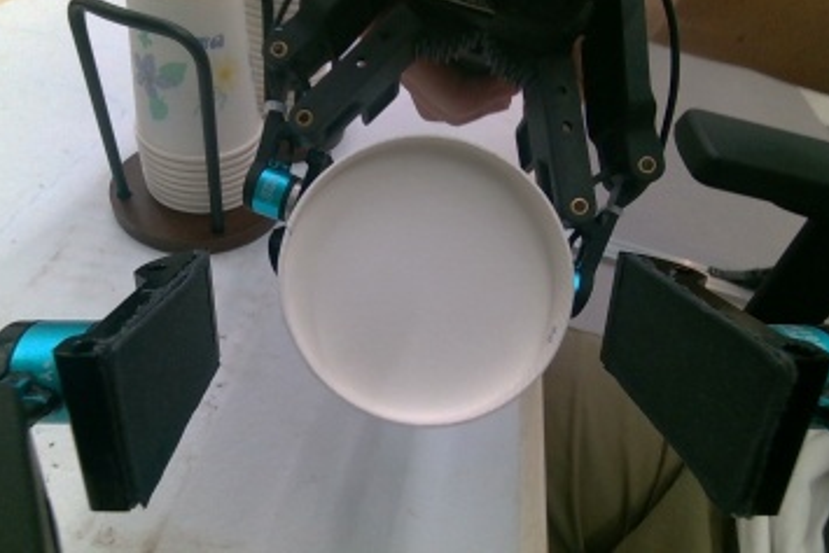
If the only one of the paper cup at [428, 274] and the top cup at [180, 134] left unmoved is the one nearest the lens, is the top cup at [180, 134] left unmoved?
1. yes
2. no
2. no
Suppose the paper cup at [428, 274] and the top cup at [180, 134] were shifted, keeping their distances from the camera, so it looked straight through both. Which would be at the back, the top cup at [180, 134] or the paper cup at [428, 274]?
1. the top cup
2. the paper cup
1. the top cup
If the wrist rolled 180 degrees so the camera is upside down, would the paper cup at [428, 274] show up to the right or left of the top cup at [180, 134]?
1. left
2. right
1. left
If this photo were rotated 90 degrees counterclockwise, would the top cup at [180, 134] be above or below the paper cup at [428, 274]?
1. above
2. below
2. below
